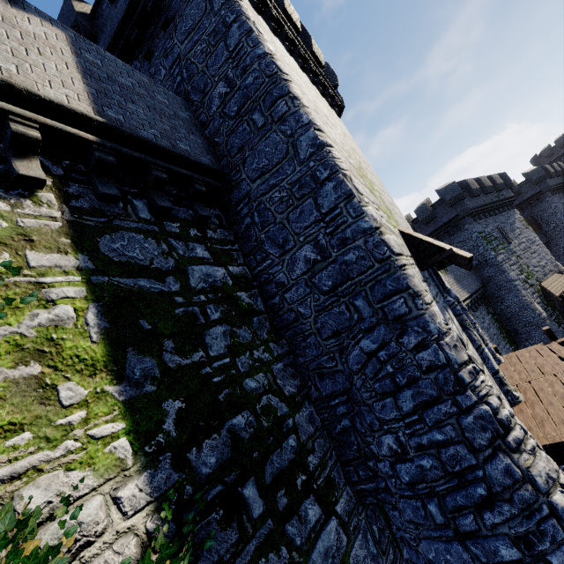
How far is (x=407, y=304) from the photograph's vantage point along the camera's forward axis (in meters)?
5.05

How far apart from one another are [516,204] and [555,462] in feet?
144

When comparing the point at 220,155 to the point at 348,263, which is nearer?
the point at 348,263

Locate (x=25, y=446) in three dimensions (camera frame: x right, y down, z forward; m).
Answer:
(-2.34, 1.50, 2.57)

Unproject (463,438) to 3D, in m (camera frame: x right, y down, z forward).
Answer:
(2.80, 2.41, 4.34)

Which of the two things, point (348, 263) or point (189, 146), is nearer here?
point (348, 263)

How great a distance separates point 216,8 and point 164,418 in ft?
31.1

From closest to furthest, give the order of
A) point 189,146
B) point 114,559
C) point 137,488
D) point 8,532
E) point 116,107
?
point 8,532 < point 114,559 < point 137,488 < point 116,107 < point 189,146

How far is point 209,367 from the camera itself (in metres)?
4.50

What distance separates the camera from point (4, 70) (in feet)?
12.5

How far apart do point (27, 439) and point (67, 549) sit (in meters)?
1.01

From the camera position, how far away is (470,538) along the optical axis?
4074mm

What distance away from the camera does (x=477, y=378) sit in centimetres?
475

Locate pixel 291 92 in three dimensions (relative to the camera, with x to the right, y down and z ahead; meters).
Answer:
(0.21, -4.23, 6.29)

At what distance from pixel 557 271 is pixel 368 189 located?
31.7 meters

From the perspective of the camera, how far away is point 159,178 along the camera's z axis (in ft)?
17.8

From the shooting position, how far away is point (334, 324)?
5.75 metres

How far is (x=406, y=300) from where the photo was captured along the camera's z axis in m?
5.06

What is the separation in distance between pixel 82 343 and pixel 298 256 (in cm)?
412

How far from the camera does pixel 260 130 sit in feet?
21.7

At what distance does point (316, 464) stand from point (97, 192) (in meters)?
6.01

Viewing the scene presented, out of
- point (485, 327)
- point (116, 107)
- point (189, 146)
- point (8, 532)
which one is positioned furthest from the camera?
point (485, 327)

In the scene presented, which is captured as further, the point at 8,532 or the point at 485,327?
the point at 485,327
